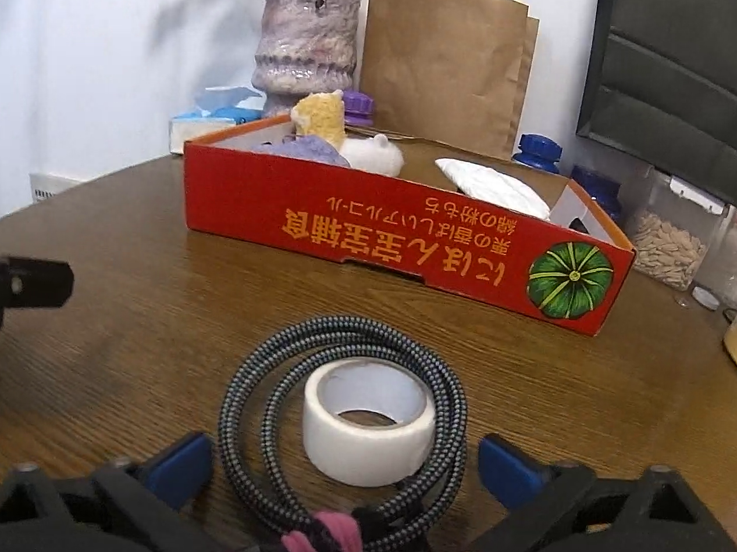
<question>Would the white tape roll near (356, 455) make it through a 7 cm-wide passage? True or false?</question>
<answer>true</answer>
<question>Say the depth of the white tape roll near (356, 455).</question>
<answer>14.1 cm</answer>
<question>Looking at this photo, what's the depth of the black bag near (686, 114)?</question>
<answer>29.8 cm</answer>
